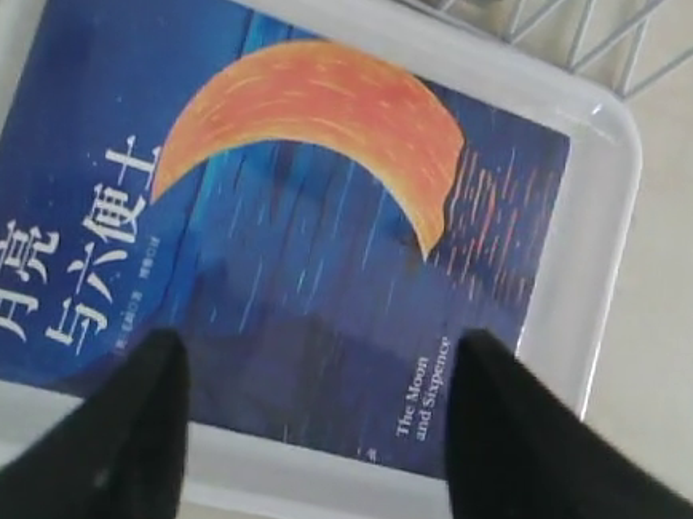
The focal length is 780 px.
the point at (0,171) distance to camera ... 25.9 centimeters
range the point at (35,45) to the point at (368,487) ... 20.1 centimeters
the point at (0,171) to the point at (18,329) dist ... 5.3 centimeters
deeper of the point at (18,329) and the point at (368,487) ... the point at (368,487)
lens-to-point at (123,139) distance ... 27.0 centimeters
